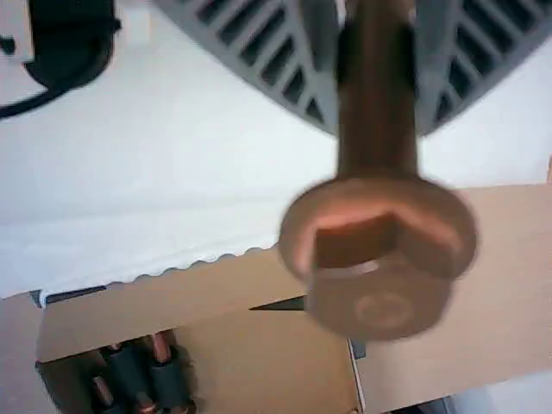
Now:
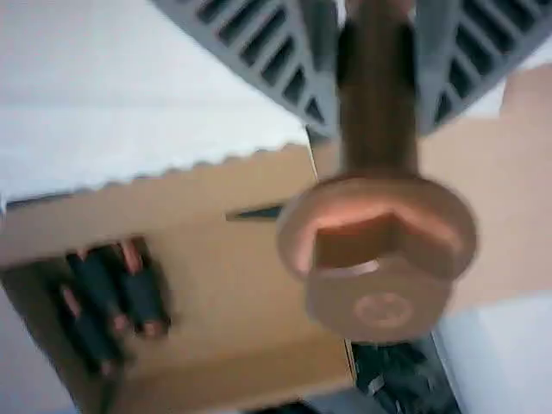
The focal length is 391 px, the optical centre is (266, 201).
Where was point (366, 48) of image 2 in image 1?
on the gripper
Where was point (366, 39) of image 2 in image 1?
on the gripper
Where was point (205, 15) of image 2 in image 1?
on the gripper
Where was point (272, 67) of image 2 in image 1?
on the gripper
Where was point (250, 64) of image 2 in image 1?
on the gripper
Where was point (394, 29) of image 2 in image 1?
on the gripper
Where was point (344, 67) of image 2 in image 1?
on the gripper
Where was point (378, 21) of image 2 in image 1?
on the gripper
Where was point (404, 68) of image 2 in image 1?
on the gripper
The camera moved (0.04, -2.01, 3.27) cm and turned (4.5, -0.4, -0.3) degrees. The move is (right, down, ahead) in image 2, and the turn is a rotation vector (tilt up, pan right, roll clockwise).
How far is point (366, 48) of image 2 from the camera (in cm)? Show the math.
Same point in image 1: it moves with the camera, so can't triangulate
Depth: about 7.5 cm
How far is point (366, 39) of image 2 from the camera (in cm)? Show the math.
Same point in image 1: it moves with the camera, so can't triangulate
Depth: about 7.7 cm
